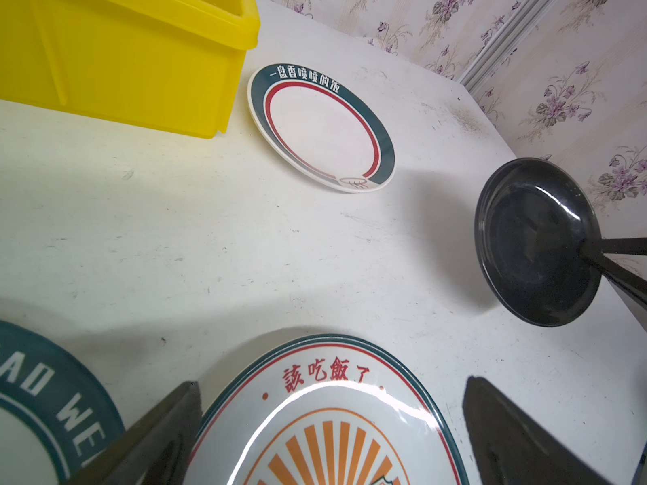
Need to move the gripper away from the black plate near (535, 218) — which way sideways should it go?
left
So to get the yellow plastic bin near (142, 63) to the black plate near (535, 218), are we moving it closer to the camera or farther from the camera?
farther
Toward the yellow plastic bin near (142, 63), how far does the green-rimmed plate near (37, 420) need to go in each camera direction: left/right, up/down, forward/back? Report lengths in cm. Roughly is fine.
right: 0, up: 17 and forward: 6
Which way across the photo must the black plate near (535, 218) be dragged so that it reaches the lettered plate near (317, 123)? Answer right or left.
left
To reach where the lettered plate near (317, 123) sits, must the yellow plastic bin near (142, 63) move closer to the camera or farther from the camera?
farther
